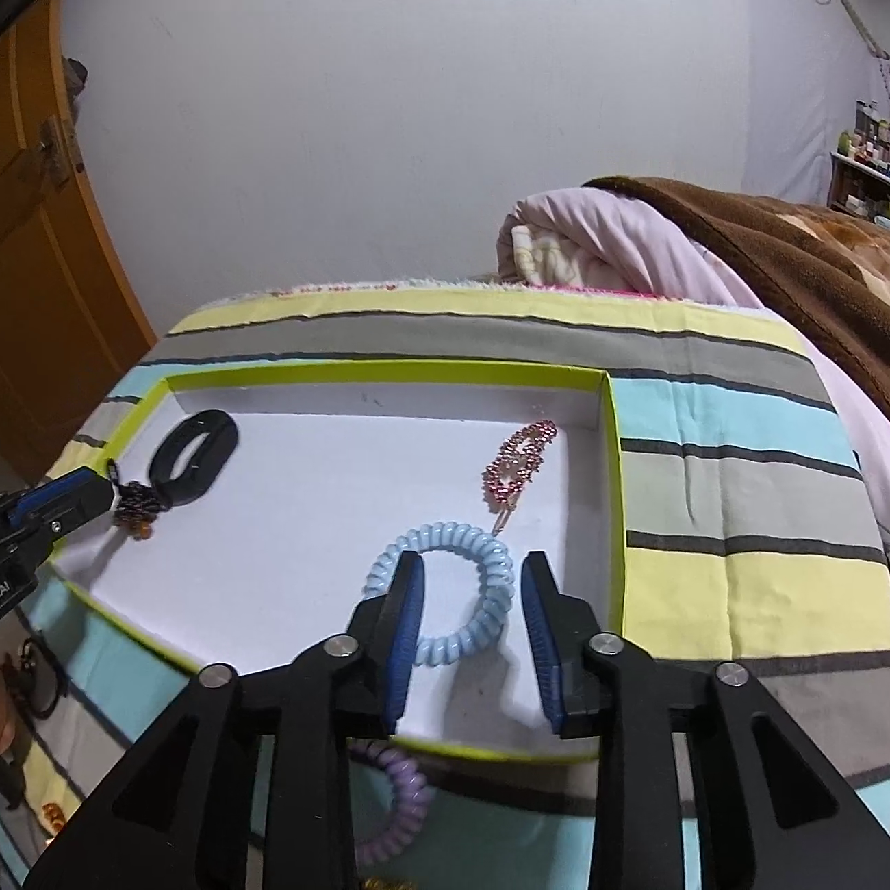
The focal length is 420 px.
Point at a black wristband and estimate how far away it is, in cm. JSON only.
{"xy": [196, 456], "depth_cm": 18.9}
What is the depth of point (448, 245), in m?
1.13
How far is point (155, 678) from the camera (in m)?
0.13
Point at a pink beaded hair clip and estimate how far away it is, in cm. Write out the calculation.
Location: (520, 458)
Opposite edges: (494, 460), (530, 482)
Size in the image = √((530 - 494)² + (482 - 460)²) = 42 px
True size ≈ 1.9 cm
Distance from the camera = focal length · true size / size in the image = 420 · 1.9 / 42 = 19.0 cm
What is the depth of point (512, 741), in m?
0.11
